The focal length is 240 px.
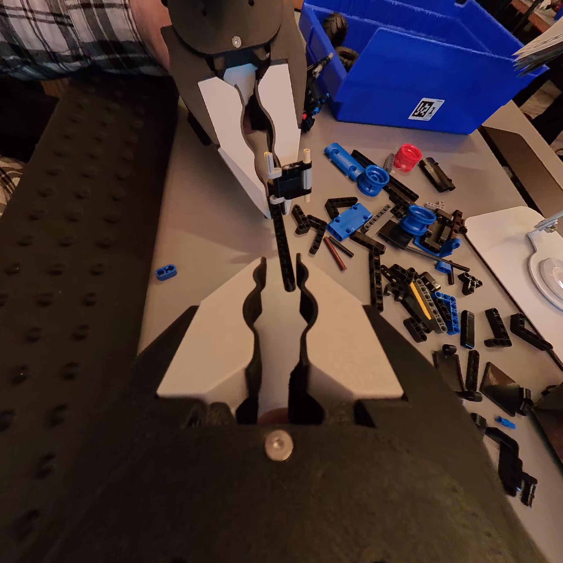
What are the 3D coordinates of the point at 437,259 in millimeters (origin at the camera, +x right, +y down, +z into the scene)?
(170, -24, 258)

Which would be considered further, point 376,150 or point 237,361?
point 376,150

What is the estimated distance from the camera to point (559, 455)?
7.46 inches

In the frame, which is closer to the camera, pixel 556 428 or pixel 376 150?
pixel 556 428

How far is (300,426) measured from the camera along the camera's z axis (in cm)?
5.3

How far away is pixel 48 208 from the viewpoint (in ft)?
0.566

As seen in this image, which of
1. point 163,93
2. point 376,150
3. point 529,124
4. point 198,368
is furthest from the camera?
point 529,124

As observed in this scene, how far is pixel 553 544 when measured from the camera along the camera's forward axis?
0.169 metres

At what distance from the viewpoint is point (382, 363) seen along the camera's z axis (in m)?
0.071

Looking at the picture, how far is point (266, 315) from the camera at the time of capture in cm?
19.6

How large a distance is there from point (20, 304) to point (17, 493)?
3.84 inches

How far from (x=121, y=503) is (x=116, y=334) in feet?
0.442

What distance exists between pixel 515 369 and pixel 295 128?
0.974ft

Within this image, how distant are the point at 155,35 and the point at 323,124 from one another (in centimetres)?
21.2

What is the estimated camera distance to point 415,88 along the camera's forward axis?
12.34 inches

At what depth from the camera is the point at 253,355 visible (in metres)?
0.073

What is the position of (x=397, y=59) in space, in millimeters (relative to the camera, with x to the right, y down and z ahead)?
(135, -258, 275)

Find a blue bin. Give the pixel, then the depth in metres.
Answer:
(426, 76), 0.300 metres
